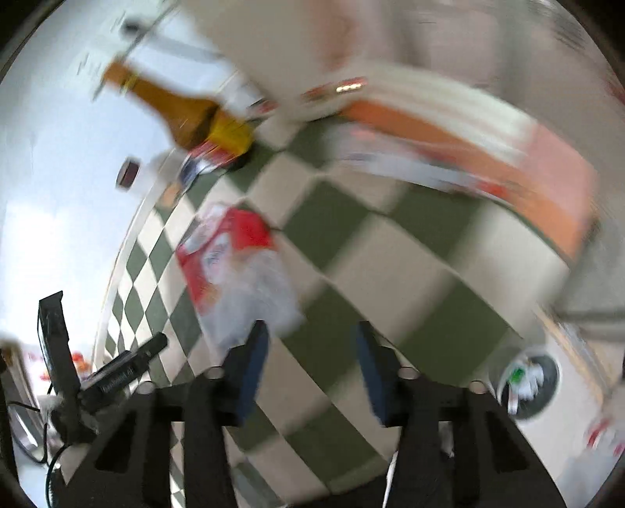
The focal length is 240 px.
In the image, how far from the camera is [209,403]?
2.37 inches

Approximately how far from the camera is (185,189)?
370 mm

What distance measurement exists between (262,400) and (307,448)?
0.071 metres

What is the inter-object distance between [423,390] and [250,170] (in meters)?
0.309

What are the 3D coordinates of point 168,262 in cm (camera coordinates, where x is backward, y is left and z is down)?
(-36.2, 24.3, -0.4)

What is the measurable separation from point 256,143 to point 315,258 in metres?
0.199

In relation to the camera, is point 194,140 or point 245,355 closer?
point 245,355

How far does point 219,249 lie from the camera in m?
0.290

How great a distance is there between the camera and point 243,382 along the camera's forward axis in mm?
76

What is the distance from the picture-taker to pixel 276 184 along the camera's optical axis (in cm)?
27.0

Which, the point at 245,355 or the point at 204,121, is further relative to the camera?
the point at 204,121

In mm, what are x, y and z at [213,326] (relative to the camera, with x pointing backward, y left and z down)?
(-278, 121, 76)

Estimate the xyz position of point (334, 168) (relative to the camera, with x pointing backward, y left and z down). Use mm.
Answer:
(-236, -25, -100)

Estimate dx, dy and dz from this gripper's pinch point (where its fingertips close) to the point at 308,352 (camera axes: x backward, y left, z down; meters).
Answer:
(-0.083, 0.003, 0.044)

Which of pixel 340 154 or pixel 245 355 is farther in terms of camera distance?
pixel 340 154

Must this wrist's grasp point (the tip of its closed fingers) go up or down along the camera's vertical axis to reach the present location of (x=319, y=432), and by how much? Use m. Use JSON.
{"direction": "down", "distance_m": 0.125}

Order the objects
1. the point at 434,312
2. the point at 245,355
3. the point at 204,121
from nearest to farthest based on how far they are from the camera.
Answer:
the point at 245,355
the point at 434,312
the point at 204,121

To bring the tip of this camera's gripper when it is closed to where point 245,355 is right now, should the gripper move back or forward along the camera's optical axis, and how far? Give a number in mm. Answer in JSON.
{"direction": "back", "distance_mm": 40}

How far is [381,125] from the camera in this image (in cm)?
21.9

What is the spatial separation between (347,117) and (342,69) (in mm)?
64

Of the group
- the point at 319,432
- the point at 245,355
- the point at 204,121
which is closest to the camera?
the point at 245,355

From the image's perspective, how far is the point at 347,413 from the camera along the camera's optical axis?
0.598 feet

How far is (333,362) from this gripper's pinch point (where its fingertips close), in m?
0.087

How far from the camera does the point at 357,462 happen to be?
16.7cm

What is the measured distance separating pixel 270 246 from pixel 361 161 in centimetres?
12.9

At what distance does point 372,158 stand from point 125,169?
1.173 feet

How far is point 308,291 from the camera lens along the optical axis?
0.223 meters
